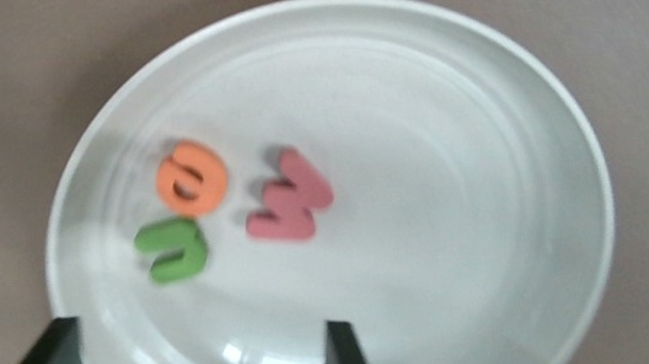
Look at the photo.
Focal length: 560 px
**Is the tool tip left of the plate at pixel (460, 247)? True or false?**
true

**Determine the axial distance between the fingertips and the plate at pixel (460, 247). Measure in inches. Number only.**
2

